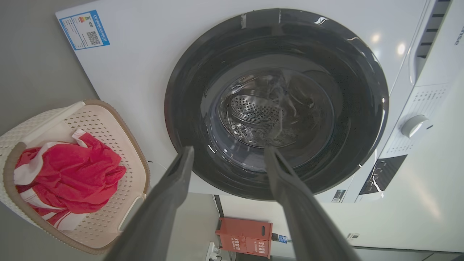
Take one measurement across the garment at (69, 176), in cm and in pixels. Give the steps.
Physical size ≈ 18.7 cm
Edge pixels: (35, 147), (103, 205)
Size in the image = √((103 − 35)² + (205 − 147)²) = 89 px
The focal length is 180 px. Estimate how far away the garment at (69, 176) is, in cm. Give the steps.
Distance = focal length × physical size ÷ size in the image = 180 × 18.7 ÷ 89 = 37.8 cm
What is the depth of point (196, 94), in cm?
40.1
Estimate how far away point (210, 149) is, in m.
0.508
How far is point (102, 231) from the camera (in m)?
0.396
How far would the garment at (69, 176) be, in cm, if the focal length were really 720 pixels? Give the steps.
Distance = focal length × physical size ÷ size in the image = 720 × 18.7 ÷ 89 = 151.3 cm
